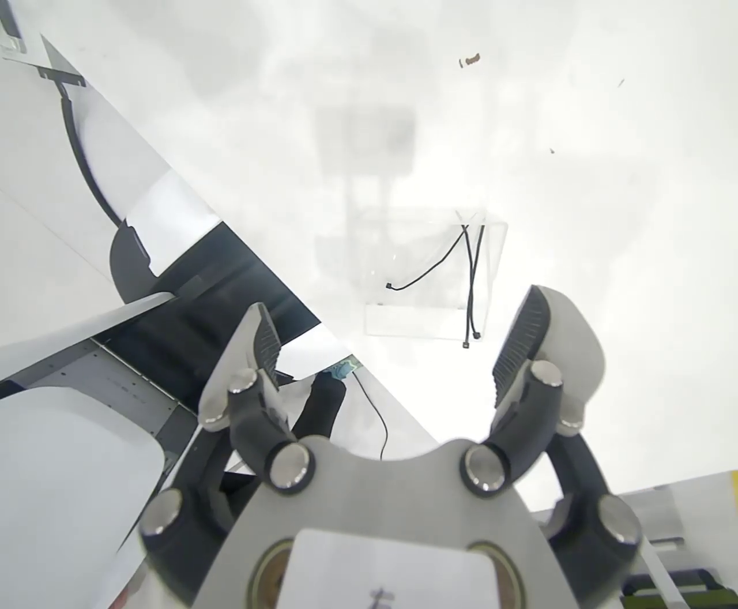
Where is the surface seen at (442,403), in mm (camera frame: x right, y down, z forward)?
(59, 136, 292)

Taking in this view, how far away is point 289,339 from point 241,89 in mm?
586

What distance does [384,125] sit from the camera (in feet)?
0.57

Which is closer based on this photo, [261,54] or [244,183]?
[261,54]

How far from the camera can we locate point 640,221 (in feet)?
0.62

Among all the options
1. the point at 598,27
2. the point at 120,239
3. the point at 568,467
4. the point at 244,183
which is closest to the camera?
the point at 568,467

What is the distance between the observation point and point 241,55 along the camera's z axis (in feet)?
0.53

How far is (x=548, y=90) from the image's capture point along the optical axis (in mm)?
159

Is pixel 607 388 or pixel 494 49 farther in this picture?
pixel 607 388

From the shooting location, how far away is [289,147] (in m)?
0.18

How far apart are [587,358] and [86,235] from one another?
1536 mm

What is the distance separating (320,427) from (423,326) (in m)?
0.83

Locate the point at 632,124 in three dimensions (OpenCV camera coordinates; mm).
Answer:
(153, -102, 163)

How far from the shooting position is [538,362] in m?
0.07

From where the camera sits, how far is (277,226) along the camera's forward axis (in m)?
0.21

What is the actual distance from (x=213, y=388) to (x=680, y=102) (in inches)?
11.14

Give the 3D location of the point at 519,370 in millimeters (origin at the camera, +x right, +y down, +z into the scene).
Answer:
(38, 26, 76)

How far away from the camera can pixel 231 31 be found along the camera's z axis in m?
0.16

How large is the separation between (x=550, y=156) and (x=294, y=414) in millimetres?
1549

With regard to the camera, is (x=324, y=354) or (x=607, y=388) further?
(x=324, y=354)

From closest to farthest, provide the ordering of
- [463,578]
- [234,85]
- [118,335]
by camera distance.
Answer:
1. [463,578]
2. [234,85]
3. [118,335]

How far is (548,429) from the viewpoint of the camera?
0.206ft

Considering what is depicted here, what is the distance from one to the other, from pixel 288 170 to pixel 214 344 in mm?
540
